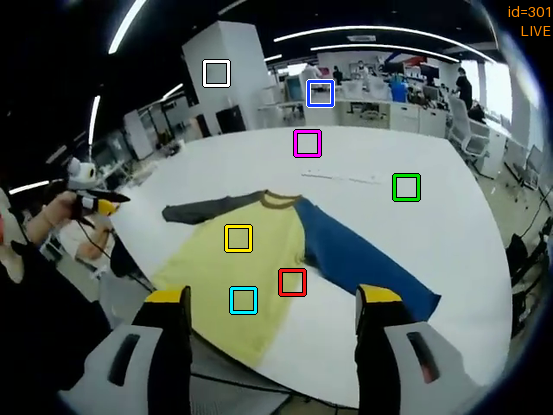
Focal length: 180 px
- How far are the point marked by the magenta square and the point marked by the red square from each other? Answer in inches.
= 28.9
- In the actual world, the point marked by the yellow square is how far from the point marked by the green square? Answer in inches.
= 20.7
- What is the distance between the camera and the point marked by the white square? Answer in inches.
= 92.5
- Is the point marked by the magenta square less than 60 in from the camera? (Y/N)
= Y
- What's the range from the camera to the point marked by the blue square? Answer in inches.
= 99.0
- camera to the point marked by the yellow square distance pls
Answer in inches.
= 18.6
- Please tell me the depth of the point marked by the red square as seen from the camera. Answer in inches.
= 13.3
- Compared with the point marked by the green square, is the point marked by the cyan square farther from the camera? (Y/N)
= N
